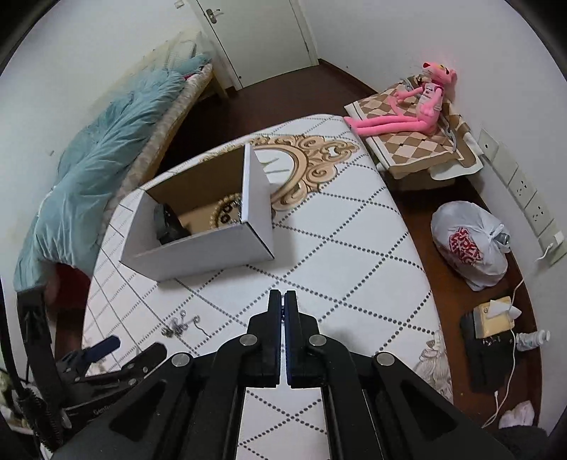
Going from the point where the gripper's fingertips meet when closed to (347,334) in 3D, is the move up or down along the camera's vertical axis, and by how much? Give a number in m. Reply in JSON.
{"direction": "down", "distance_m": 0.044}

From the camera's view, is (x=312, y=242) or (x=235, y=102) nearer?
(x=312, y=242)

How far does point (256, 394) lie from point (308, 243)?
160mm

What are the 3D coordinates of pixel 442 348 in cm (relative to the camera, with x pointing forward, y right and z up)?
(13.4, 13.9, -9.3)

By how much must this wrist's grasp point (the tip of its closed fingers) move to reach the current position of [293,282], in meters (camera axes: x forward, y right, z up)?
(0.081, 0.010, -0.004)

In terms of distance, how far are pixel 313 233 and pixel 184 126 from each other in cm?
215.3

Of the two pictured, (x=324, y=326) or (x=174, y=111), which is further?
(x=174, y=111)

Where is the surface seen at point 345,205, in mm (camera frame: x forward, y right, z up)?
(236, 71, 40)

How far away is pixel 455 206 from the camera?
0.508 m

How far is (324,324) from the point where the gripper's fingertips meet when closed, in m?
0.073

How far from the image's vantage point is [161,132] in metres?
0.718

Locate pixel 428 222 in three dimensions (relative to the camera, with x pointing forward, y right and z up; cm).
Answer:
(62.2, 49.8, 6.2)

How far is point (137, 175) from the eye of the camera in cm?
56.9

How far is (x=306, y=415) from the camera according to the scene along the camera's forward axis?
0.141 m

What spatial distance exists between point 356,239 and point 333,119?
24.1 cm

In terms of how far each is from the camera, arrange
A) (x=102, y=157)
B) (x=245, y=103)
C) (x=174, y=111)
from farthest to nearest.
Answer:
(x=245, y=103) > (x=174, y=111) > (x=102, y=157)

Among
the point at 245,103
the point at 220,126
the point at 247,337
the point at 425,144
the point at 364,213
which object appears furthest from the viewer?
the point at 245,103

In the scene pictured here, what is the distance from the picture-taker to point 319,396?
14.8 centimetres

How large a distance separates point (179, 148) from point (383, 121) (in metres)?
1.533

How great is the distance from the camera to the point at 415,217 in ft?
2.131

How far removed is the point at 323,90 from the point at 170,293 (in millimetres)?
1687

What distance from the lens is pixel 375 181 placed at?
239mm

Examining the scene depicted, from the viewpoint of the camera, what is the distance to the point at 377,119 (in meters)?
0.612

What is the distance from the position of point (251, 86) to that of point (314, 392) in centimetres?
243.6

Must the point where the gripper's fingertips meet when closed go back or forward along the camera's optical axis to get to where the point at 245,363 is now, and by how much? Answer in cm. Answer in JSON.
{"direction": "back", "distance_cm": 5.9}

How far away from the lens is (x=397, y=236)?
0.198 metres
